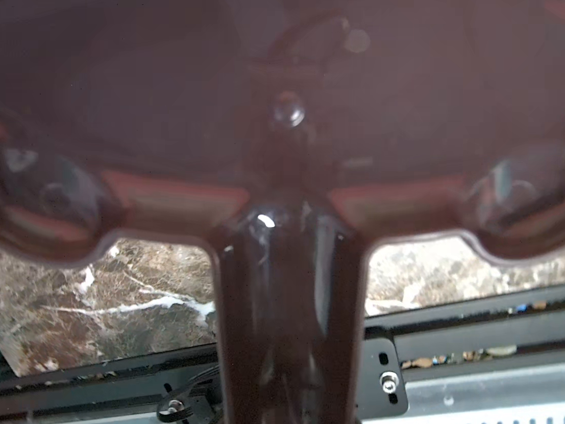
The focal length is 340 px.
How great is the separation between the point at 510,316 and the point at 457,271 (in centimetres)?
5.0

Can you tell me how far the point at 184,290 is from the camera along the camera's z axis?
0.265m

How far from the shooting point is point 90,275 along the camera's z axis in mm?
276

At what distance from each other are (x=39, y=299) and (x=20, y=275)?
0.078 feet

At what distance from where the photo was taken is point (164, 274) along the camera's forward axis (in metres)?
0.263

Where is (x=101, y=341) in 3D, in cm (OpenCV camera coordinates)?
(-15.8, 10.6, 29.7)

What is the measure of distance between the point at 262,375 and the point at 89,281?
0.810 feet

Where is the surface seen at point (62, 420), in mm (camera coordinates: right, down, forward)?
(-224, 198, 340)

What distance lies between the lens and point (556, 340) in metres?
0.224

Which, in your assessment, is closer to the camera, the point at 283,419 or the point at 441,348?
the point at 283,419

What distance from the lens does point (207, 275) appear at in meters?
0.256

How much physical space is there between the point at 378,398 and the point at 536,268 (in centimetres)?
13.9

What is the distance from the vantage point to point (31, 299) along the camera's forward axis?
0.296m

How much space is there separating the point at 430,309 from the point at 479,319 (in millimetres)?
34

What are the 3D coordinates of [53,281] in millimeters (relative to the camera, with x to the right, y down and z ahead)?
(-189, 54, 285)

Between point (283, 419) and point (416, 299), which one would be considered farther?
point (416, 299)

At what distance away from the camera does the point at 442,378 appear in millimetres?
245

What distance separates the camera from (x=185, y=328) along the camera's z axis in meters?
0.276

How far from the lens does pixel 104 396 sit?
0.317m

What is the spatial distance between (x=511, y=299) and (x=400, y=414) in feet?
0.383
